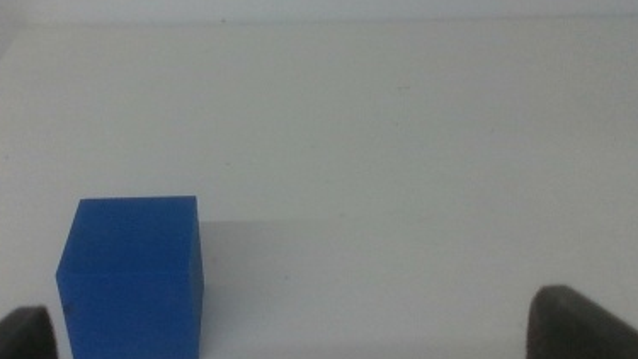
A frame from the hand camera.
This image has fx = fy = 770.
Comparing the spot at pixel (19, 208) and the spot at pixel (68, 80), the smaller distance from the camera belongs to the spot at pixel (19, 208).
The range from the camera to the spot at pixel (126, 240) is 30.8 cm.
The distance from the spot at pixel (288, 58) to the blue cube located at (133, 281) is 31.1 cm.
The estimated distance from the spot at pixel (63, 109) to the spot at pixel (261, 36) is 17.4 cm.
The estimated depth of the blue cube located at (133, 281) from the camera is 29.7 cm.
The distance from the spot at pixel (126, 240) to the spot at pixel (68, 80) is 27.7 cm.
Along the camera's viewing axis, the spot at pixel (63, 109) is 50.9 cm out.
